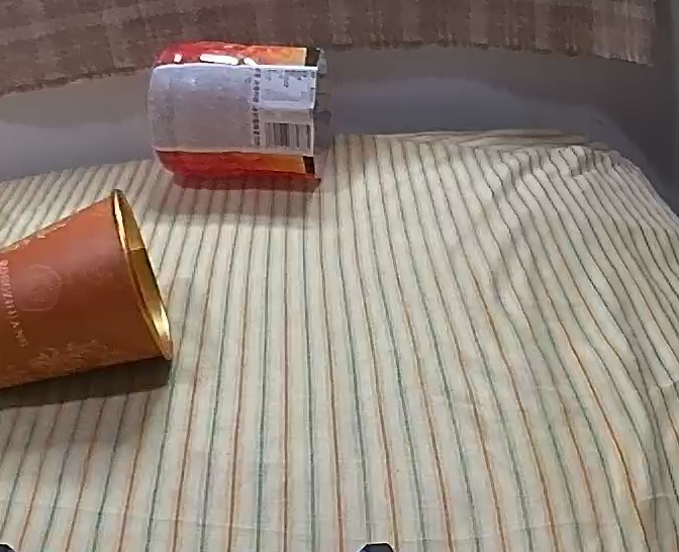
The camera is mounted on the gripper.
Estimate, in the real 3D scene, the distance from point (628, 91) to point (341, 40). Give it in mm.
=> 235mm.
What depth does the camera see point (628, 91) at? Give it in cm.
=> 44.8cm.
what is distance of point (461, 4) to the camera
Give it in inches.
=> 15.4in.
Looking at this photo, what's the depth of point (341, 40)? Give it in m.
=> 0.398m.
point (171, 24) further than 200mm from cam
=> Yes.
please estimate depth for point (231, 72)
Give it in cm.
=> 32.7cm.
